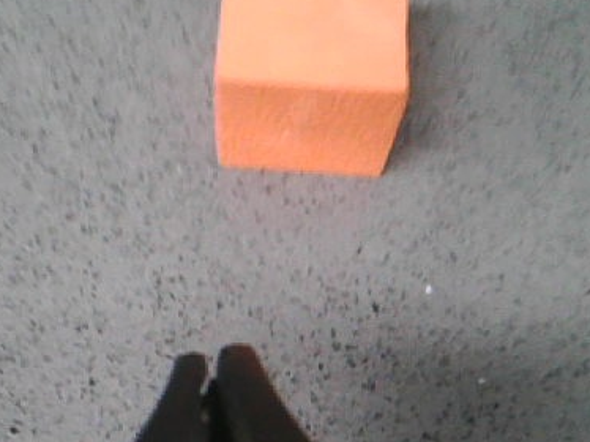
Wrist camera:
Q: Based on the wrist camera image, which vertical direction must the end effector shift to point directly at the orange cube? Up.
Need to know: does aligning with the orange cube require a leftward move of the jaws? No.
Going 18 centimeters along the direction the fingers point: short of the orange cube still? No.
